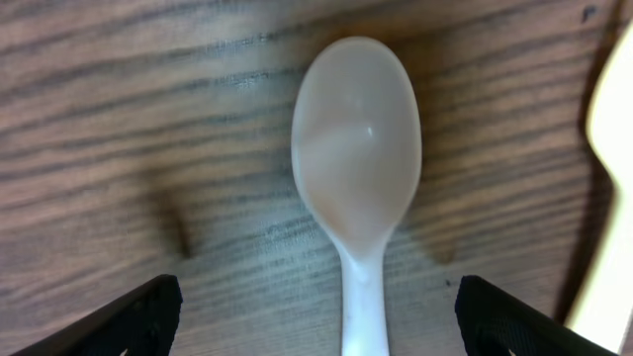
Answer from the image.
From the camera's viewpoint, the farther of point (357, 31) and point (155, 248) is point (155, 248).
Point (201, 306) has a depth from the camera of 11.5 cm.
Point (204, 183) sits 9.4 cm from the camera.
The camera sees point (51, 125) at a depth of 8.7 cm.
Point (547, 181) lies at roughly 9.2 cm from the camera.
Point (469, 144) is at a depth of 8.8 cm.
